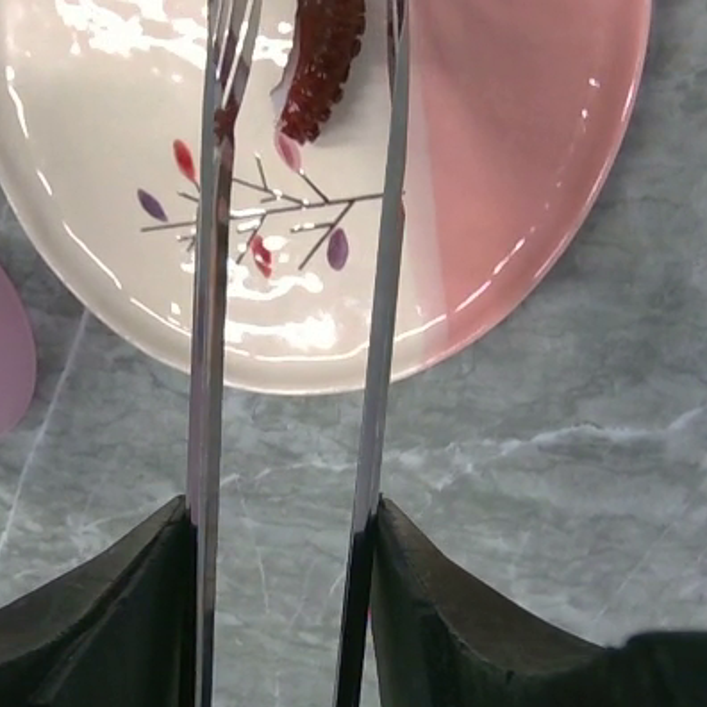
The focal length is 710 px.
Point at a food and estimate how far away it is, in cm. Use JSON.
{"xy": [331, 45], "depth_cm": 19.1}
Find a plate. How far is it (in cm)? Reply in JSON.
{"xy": [84, 84], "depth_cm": 23.1}
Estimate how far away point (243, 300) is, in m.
0.243
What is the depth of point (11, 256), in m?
0.277
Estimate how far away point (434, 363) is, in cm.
22.2
